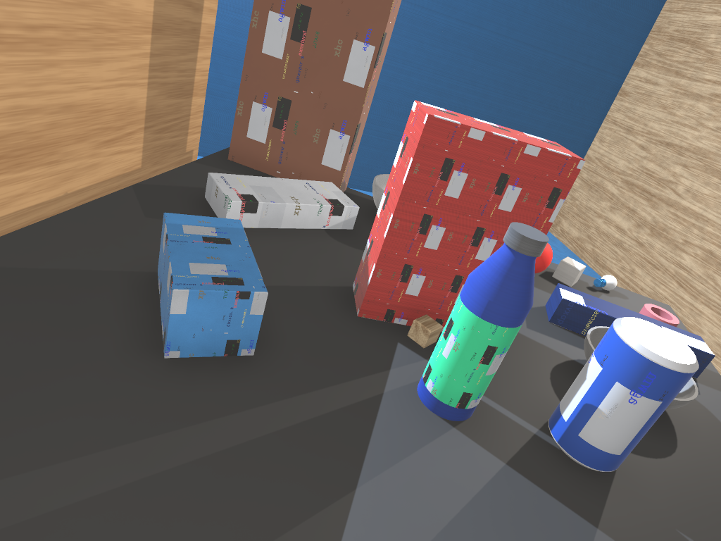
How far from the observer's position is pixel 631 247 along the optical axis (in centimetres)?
346.2

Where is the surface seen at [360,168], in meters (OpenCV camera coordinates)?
(-0.003, -0.785, 3.708)

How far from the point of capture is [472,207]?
1.500ft

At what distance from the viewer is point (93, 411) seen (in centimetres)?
32.0

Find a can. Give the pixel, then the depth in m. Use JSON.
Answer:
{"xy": [621, 393], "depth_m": 0.374}

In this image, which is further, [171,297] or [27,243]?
[27,243]

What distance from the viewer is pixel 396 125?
3587 millimetres

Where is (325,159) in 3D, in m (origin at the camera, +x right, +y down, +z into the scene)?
(-0.055, -0.176, 0.764)

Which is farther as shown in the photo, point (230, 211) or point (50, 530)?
point (230, 211)

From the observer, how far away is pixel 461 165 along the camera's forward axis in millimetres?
435

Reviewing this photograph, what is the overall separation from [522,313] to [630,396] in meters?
0.107

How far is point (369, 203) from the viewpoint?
0.819 m

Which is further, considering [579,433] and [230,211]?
[230,211]

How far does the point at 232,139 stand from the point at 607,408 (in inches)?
25.86

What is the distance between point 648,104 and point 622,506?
3910 millimetres

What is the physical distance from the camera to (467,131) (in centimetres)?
42.0

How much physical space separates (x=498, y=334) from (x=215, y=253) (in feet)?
0.789

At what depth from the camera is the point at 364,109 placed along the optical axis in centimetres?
73.3
